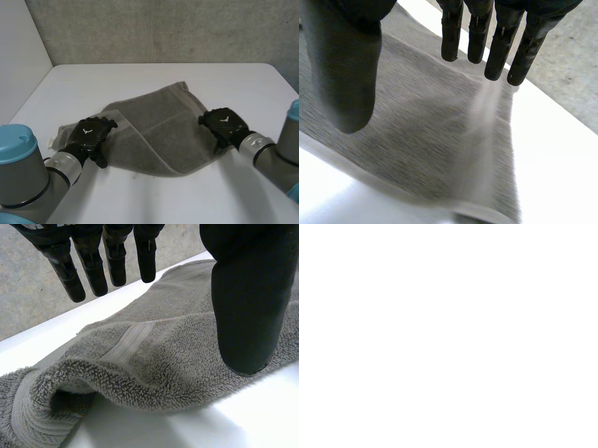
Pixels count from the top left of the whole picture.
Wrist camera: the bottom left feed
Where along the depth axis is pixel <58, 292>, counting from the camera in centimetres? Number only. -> 63.8
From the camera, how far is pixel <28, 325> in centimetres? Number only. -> 62.3
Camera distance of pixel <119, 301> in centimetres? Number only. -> 57.4
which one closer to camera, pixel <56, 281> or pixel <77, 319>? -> pixel <77, 319>
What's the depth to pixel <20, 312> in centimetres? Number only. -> 60.1
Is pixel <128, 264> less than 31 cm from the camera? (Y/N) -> N
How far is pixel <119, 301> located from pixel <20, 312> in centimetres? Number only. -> 33.7
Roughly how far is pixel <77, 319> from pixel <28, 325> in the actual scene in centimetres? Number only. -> 22.4
